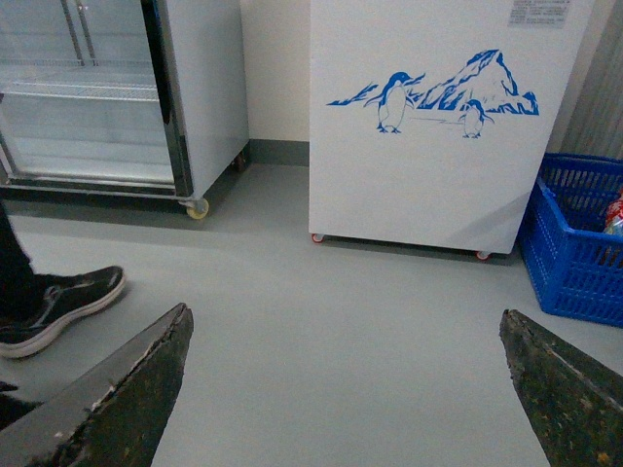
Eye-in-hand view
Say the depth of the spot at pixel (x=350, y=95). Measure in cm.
79.9 cm

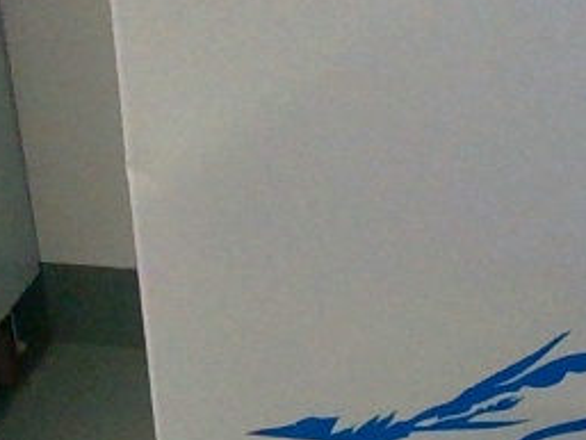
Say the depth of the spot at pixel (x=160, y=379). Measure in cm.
31.9 cm

